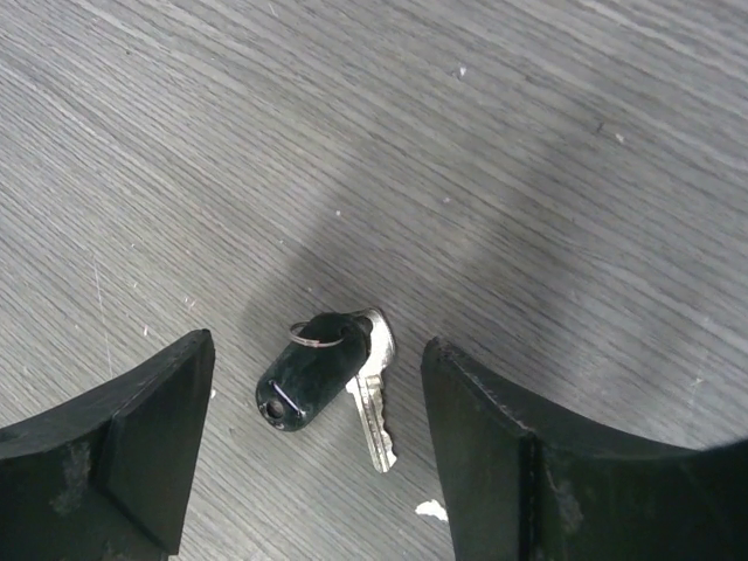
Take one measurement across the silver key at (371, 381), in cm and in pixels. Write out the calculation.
True size ≈ 4.8 cm
Edges: (371, 309), (371, 456)
Size in pixels = 456 − 309 = 147 px
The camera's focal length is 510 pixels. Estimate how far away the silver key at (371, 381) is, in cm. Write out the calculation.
Distance = focal length × true size / size in pixels = 510 × 4.8 / 147 = 16.7 cm
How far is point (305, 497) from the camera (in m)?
0.17
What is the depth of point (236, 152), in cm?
16.5
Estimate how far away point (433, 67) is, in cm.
14.1
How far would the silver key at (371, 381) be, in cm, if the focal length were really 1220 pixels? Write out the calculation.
Distance = focal length × true size / size in pixels = 1220 × 4.8 / 147 = 39.8 cm
